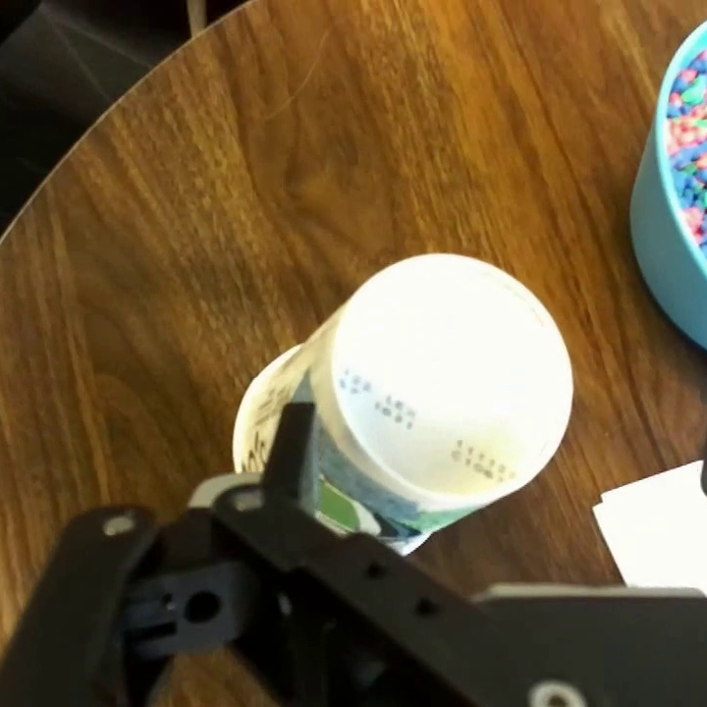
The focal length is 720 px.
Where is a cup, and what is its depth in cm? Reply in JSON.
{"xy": [431, 371], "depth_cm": 16.4}
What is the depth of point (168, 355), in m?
0.266
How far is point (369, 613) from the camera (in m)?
0.083
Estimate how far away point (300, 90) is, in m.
0.311
